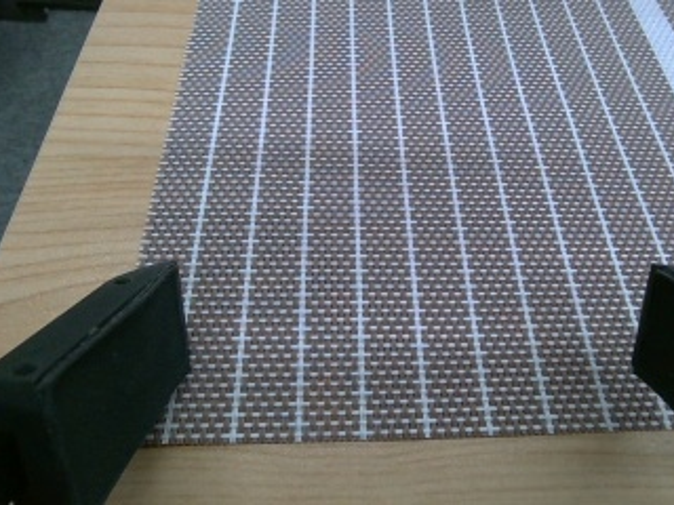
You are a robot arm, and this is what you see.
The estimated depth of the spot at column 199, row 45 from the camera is 5.7 inches.
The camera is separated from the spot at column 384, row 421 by 3.6 inches.
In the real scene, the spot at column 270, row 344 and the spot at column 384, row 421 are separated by 1.1 inches, point to point.
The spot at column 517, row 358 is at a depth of 3.8 inches.
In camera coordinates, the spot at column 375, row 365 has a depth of 3.8 inches.
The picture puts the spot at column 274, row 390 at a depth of 3.8 inches.
